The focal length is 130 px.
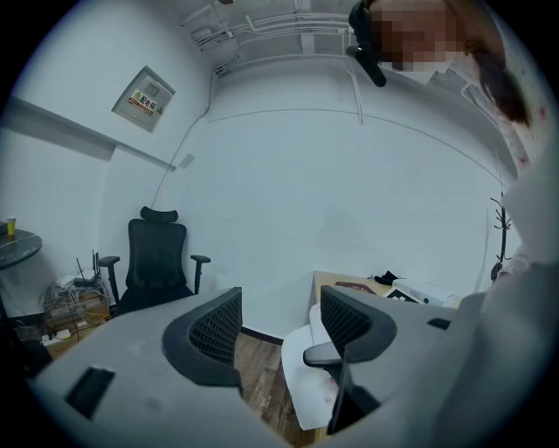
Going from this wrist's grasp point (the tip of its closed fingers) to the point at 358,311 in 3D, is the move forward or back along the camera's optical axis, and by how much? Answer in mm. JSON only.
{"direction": "back", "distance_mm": 53}

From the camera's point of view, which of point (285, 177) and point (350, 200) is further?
point (285, 177)

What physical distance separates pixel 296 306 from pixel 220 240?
0.820m

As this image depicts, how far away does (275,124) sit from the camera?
3.391 feet

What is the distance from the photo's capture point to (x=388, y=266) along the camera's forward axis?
0.793m

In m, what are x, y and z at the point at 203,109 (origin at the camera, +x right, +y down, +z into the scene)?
(-0.956, -1.387, 1.175)

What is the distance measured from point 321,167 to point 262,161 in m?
0.483

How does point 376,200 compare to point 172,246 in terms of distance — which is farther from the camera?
point 172,246

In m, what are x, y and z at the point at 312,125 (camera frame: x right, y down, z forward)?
(0.257, -0.836, 0.966)

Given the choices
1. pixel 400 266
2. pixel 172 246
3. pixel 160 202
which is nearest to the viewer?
pixel 400 266

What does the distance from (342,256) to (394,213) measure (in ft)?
1.689

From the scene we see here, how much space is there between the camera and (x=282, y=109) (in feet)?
3.388

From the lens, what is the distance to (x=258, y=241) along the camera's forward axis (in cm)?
99.6

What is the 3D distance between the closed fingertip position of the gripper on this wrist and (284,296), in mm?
962

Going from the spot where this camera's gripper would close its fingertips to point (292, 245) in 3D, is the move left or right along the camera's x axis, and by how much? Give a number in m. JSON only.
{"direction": "right", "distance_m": 0.064}

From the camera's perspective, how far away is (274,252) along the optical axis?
38.00 inches

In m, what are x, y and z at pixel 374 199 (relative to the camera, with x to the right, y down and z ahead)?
(0.672, -0.177, 0.844)

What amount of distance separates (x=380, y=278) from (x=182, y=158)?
205.5cm

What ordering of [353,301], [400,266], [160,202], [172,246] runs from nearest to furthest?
[353,301], [400,266], [172,246], [160,202]

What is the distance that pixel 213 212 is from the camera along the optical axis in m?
1.096

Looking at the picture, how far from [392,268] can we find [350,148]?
3.194 feet

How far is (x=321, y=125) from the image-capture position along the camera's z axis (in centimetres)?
95.0

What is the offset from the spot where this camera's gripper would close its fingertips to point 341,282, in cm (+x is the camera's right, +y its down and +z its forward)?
(28.6, 23.7, 47.6)

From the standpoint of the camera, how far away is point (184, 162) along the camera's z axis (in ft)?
3.784

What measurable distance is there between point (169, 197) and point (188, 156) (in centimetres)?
47.3

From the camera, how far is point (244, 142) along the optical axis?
108.3cm
